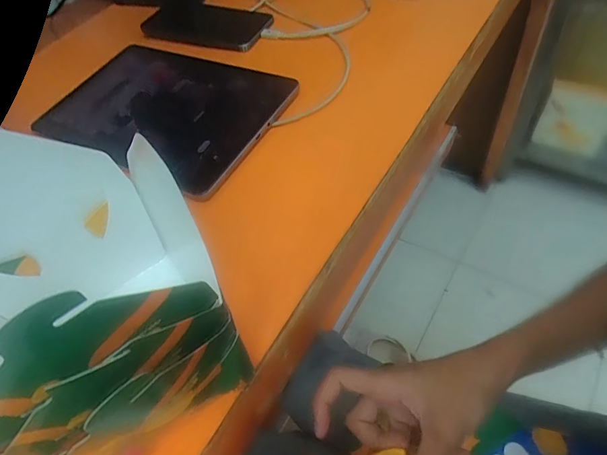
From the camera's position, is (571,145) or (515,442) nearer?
(515,442)

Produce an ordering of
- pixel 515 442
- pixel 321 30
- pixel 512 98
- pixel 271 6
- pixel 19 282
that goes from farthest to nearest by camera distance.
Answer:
pixel 512 98 > pixel 271 6 > pixel 321 30 > pixel 515 442 > pixel 19 282

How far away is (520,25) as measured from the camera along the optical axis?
870mm

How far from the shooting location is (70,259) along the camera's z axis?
0.771ft

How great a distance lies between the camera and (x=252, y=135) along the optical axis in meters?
0.379

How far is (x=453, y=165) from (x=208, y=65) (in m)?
1.033

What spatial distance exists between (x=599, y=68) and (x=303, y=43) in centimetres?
95.7

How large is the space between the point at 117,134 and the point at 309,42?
0.234 metres

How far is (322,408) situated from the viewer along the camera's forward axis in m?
0.295

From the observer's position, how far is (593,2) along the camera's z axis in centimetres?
86.4

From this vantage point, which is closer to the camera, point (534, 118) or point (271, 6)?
point (271, 6)

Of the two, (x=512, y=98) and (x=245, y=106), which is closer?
(x=245, y=106)

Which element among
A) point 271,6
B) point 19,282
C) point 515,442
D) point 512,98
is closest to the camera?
point 19,282

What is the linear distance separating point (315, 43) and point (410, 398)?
379 mm

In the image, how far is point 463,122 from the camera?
1187mm

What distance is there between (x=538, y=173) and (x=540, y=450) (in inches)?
40.96

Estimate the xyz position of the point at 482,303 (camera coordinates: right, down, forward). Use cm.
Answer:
(49.6, 21.2, 113.0)

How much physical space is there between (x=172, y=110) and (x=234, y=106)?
66mm

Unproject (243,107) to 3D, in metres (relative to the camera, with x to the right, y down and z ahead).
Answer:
(-0.059, -0.119, 0.403)

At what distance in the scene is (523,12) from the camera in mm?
830

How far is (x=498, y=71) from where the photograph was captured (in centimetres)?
101.3

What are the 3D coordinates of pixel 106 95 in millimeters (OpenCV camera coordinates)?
(-218, -146, 451)

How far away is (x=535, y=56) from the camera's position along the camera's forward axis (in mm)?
984
